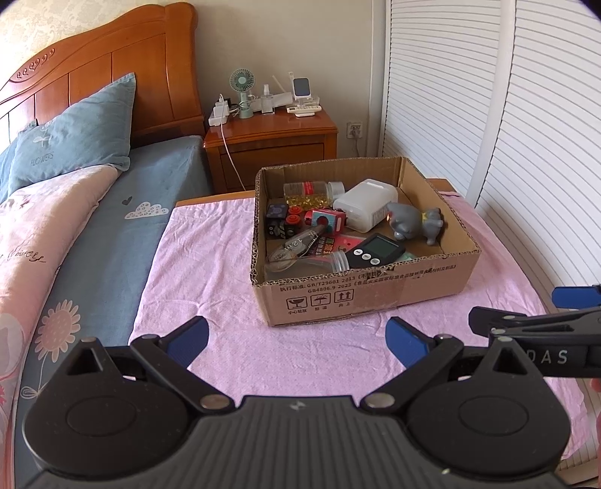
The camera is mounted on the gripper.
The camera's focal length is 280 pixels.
Input: Estimate the camera's range to the open cardboard box seen at (368, 297).
Output: Approx. 288 millimetres.
Input: Taking the black timer seen at (376, 250) as the reference, how far behind it is the small fan seen at (242, 90) in depth?
Output: Approx. 635 millimetres.
Input: Which of the wooden nightstand seen at (271, 139) and the pink cloth seen at (210, 255) is at the greater distance from the camera?
Output: The wooden nightstand.
Input: Which is further off, the spot at (231, 159) or the grey toy animal seen at (413, 223)?
Output: The spot at (231, 159).
Input: From the camera's point of view, which is nearer: the spot at (343, 133) or the spot at (456, 120)?
Output: The spot at (456, 120).
Input: Please report the distance between the lens and the white plastic container seen at (366, 203).
Output: Approx. 371 millimetres.
Input: Report the depth value at the red cube toy seen at (325, 220).
Output: Approx. 358 millimetres.
Input: Report the depth value at the spot at (187, 32).
Output: Approx. 771 millimetres.
